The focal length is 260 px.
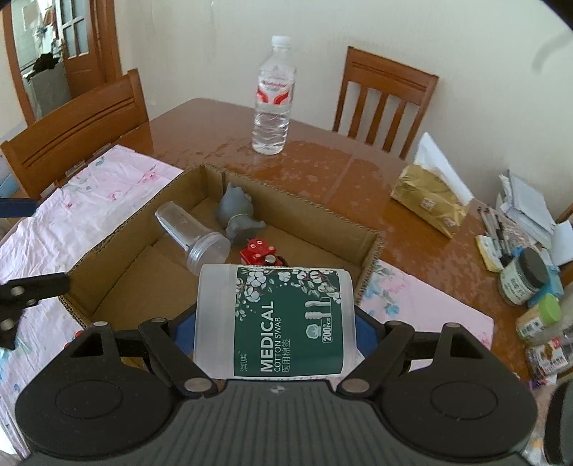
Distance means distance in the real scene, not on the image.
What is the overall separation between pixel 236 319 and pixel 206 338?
0.016 m

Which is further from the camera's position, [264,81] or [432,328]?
[264,81]

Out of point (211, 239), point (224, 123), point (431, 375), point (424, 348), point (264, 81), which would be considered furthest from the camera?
point (224, 123)

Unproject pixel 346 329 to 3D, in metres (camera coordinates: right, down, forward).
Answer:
(0.032, 0.038, 0.116)

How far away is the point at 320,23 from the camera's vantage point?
0.825 m

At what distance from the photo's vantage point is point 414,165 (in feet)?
1.300

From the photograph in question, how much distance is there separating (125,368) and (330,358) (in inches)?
3.35

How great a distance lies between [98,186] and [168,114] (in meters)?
0.299

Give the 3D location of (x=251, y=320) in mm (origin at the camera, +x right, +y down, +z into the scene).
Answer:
(-11, 32, 114)

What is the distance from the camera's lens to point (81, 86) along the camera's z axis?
4.879 ft

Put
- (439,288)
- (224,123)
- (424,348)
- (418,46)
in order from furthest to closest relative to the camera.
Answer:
(418,46) > (224,123) > (439,288) > (424,348)

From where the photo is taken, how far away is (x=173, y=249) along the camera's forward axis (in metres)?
0.311

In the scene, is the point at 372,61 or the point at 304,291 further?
the point at 372,61

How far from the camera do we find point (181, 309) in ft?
0.865

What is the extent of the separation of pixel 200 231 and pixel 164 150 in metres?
0.303

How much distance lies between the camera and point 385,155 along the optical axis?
20.47 inches

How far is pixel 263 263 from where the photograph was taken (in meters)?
0.252

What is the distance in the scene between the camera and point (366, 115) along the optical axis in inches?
39.68

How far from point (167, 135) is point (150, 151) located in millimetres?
65

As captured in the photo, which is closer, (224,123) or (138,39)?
(224,123)

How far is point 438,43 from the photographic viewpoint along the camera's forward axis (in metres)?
0.663

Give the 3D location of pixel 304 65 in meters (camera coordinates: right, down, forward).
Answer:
(0.126, -0.822, 1.005)

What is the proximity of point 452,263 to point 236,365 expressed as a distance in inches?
15.09
